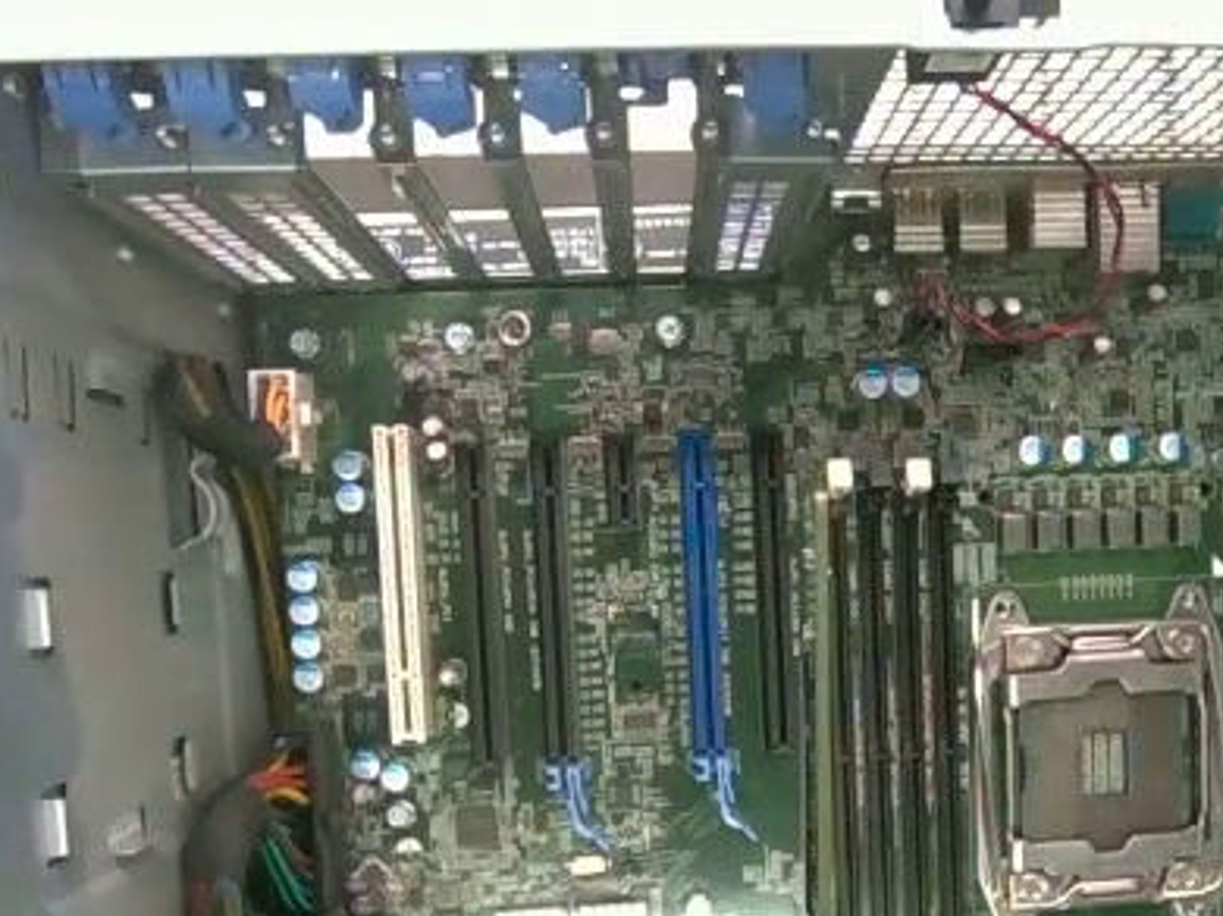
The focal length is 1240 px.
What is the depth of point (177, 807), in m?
0.28
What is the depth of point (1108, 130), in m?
0.30
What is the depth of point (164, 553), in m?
0.28
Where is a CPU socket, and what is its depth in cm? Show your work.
Pixel: (1105, 804)
Edge pixels: (1091, 627), (1115, 902)
Apparent size = sqrt((1115 - 1091)^2 + (902 - 627)^2) = 276 px
Physical size: about 8.3 cm
Distance from the camera = focal length * physical size / apparent size = 1240 * 8.3 / 276 = 37.3 cm
